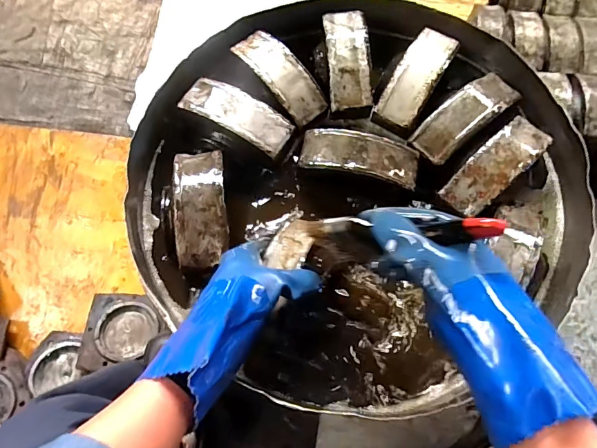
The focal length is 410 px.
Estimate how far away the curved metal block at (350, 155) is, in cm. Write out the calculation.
Edge pixels: (302, 144), (417, 168)
Real size: about 15.9 cm
Apparent size = sqrt((417 - 302)^2 + (168 - 144)^2) = 117 px
Distance = focal length * real size / apparent size = 410 * 15.9 / 117 = 55.7 cm
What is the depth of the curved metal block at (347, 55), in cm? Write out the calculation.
Edge pixels: (347, 11), (357, 112)
Real size: about 15.0 cm
Apparent size = sqrt((357 - 347)^2 + (112 - 11)^2) = 101 px
Distance = focal length * real size / apparent size = 410 * 15.0 / 101 = 60.9 cm
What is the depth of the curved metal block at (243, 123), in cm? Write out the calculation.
Edge pixels: (190, 88), (288, 141)
Real size: about 15.6 cm
Apparent size = sqrt((288 - 190)^2 + (141 - 88)^2) = 111 px
Distance = focal length * real size / apparent size = 410 * 15.6 / 111 = 57.6 cm
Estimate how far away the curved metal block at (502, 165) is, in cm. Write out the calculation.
Edge pixels: (452, 207), (536, 127)
Real size: about 15.4 cm
Apparent size = sqrt((536 - 452)^2 + (207 - 127)^2) = 116 px
Distance = focal length * real size / apparent size = 410 * 15.4 / 116 = 54.4 cm
